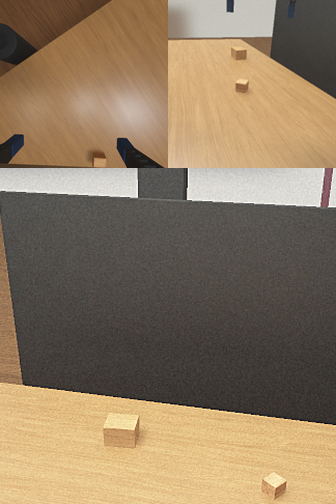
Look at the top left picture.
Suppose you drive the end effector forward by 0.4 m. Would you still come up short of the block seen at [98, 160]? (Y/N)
N
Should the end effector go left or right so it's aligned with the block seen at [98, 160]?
right
